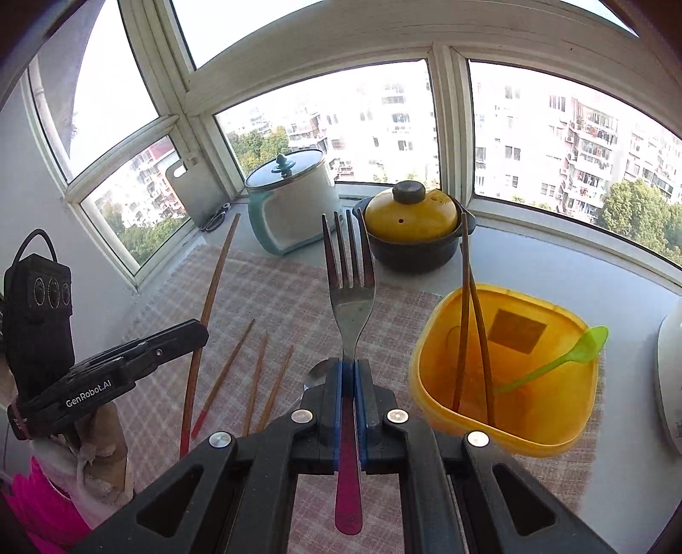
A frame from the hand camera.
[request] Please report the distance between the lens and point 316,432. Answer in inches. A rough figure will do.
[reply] 3 inches
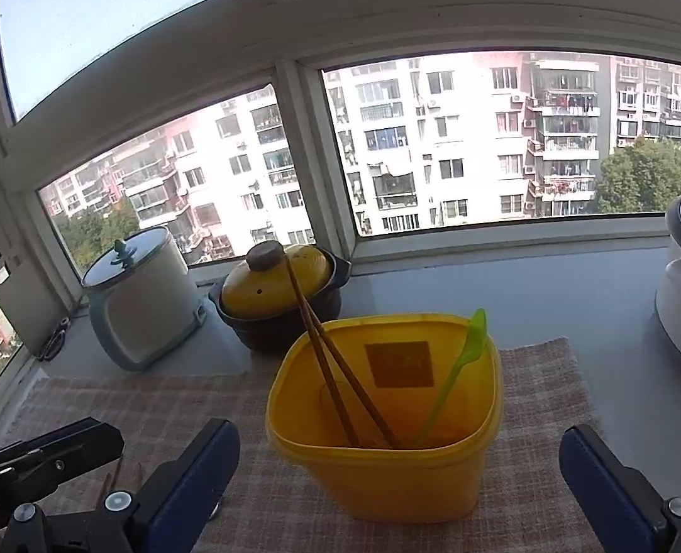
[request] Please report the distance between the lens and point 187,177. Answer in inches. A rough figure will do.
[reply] 25 inches
